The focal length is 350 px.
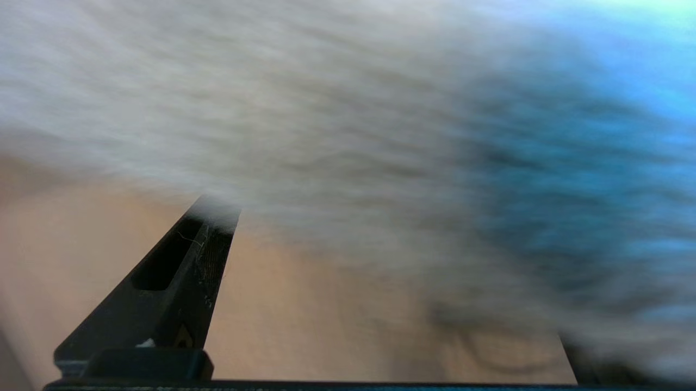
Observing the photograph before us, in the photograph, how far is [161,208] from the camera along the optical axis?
0.998 feet

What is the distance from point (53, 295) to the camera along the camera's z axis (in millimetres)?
470

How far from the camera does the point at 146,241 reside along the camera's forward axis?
0.325 m

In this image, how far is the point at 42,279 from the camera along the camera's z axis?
1.545 feet

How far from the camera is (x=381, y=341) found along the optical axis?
22.9 cm

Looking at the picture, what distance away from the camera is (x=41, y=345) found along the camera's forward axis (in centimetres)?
52.8

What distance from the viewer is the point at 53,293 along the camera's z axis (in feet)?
1.528

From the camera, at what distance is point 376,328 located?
0.227 metres

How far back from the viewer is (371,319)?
0.227 metres
